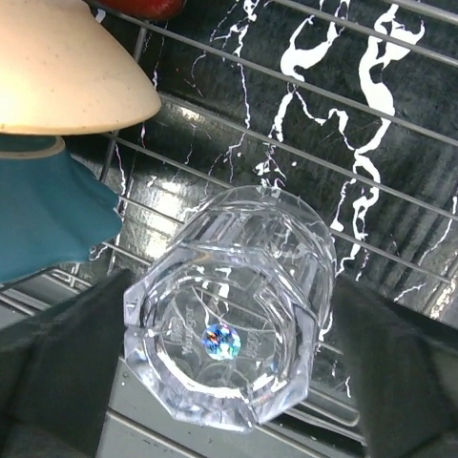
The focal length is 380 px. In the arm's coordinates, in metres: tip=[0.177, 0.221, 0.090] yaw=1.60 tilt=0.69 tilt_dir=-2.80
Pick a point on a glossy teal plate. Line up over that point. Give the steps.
Glossy teal plate: at (13, 209)
Going straight down, the gripper lands at: (228, 281)
Error right in the picture ≈ -0.054 m
Error up in the picture ≈ 0.035 m
Picture right, in the arm's axes = (cos(yaw), sin(yaw)) = (cos(1.60), sin(1.60)) = (-0.029, 1.000)
Picture up, in the arm's axes = (-sin(yaw), cos(yaw)) = (-1.000, -0.029)
Move = error right × picture right + error up × picture up = -0.054 × (-0.029, 1.000) + 0.035 × (-1.000, -0.029) = (-0.033, -0.055) m
Goal = tip + move = (0.177, 0.221) + (-0.033, -0.055) = (0.144, 0.166) m
Distance to move = √((-0.033)² + (-0.055)²) = 0.064 m
Lined up already (within 0.02 m)? 0.064 ≥ 0.02, so no
